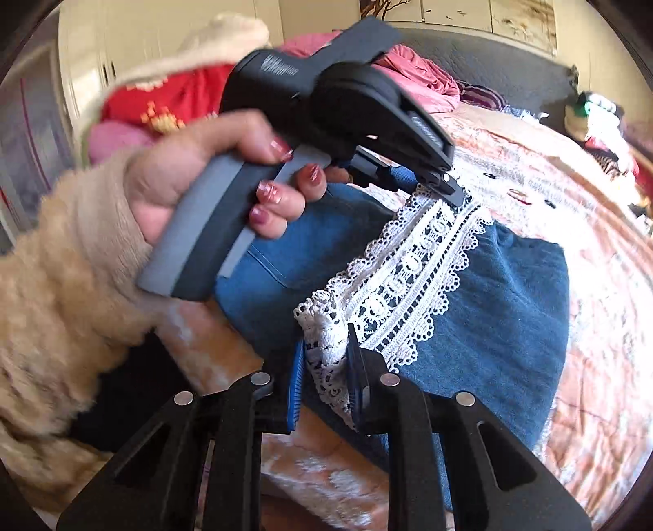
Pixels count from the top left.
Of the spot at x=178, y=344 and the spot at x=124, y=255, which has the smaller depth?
spot at x=124, y=255

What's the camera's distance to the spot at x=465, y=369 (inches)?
4.9

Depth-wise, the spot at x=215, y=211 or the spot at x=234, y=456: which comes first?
spot at x=234, y=456

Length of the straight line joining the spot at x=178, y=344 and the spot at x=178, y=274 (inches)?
5.2

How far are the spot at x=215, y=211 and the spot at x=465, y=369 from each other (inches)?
6.4

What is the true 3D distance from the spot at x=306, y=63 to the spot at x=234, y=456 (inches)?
5.6

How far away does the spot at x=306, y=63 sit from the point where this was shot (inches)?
3.3

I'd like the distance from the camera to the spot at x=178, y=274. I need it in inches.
4.1

